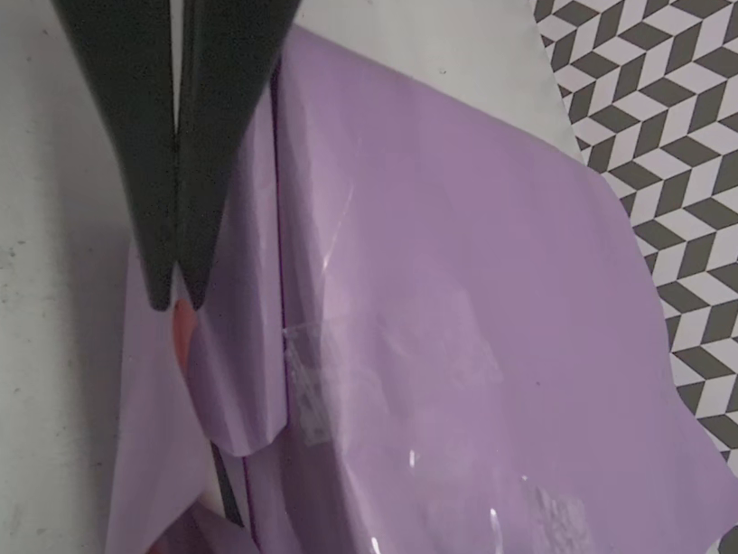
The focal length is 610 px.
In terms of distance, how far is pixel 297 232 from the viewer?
110mm

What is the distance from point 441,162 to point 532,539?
7.9 centimetres

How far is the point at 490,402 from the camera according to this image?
0.439ft

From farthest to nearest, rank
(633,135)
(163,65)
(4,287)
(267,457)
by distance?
1. (633,135)
2. (4,287)
3. (267,457)
4. (163,65)

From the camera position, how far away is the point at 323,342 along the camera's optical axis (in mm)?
107

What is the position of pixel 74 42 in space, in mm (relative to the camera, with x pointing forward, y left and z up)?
(70, 37, 27)

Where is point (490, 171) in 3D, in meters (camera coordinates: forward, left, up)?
(0.172, -0.030, 0.026)

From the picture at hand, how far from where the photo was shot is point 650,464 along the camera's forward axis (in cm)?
19.9

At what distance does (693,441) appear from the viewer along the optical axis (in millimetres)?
236

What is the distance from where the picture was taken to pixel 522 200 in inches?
7.23

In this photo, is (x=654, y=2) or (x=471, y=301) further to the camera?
(x=654, y=2)

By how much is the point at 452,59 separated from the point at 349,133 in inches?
13.78

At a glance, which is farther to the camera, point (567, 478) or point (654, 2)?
point (654, 2)

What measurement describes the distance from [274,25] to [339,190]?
0.04m

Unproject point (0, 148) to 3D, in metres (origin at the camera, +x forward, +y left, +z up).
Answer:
(0.146, 0.098, 0.032)

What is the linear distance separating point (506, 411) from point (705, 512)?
0.407 ft

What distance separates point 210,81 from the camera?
7.9cm

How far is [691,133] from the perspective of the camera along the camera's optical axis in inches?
22.01

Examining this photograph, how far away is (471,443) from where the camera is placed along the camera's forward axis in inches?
4.84

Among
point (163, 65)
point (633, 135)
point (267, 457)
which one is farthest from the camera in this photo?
point (633, 135)

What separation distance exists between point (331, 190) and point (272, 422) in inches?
1.65

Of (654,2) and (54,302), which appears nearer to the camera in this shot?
(54,302)

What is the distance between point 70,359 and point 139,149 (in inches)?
3.21
